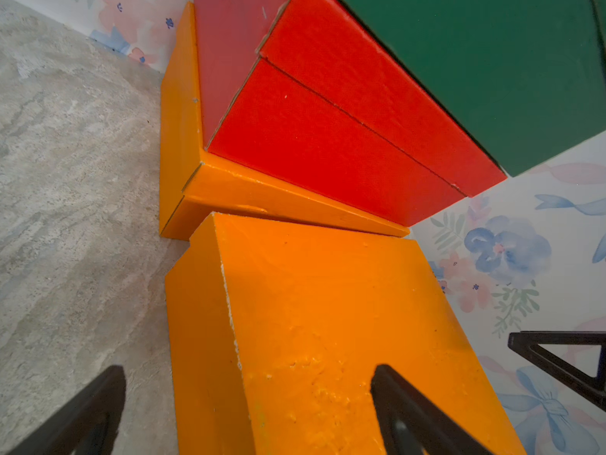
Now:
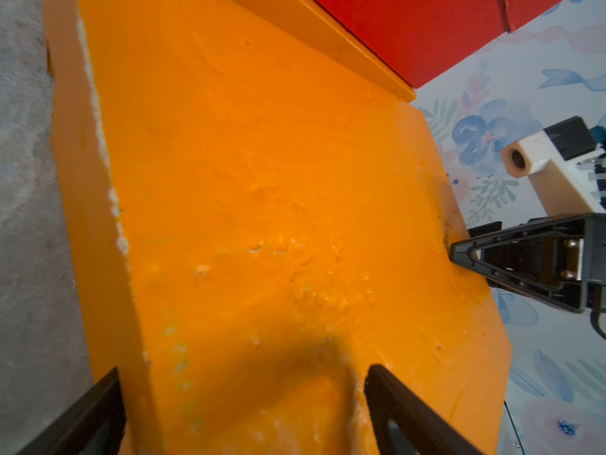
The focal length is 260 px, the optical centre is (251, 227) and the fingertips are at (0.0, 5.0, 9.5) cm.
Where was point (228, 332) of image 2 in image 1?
[280, 411]
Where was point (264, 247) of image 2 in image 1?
[297, 363]
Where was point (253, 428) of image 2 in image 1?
out of view
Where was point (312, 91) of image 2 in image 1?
[321, 254]
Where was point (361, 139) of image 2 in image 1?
[358, 280]
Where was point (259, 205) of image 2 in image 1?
[294, 338]
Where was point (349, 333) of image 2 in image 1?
[351, 422]
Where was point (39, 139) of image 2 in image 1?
[151, 278]
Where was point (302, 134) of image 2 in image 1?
[313, 289]
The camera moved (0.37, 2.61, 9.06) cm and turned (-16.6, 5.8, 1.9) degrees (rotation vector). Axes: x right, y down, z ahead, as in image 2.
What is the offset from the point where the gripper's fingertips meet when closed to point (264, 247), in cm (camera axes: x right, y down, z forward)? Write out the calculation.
In image 1: (297, 363)
Lens distortion: small, but non-square pixels can throw off triangulation
Depth ≈ 9.5 cm
Right of the camera = (x − centre x) × depth / focal length = (264 − 251) × 9.5 / 260 = 0.5 cm
Down from the camera = (y − centre y) × depth / focal length = (247 − 227) × 9.5 / 260 = 0.7 cm
Offset = (right, down, depth) − fingertips = (0.5, 0.7, 9.5) − (0.0, 5.0, 9.5) = (0.5, -4.3, 0.0) cm
Between the fingers? no
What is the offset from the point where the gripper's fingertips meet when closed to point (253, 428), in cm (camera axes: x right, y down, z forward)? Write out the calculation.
In image 1: out of view, so can't triangulate
Depth ≈ 7.9 cm
Right of the camera ≈ 0.1 cm
Down from the camera ≈ 5.7 cm
Offset = (right, down, depth) − fingertips = (0.1, 5.7, 7.9) − (0.0, 5.0, 9.5) = (0.1, 0.7, -1.6) cm
Between the fingers? yes
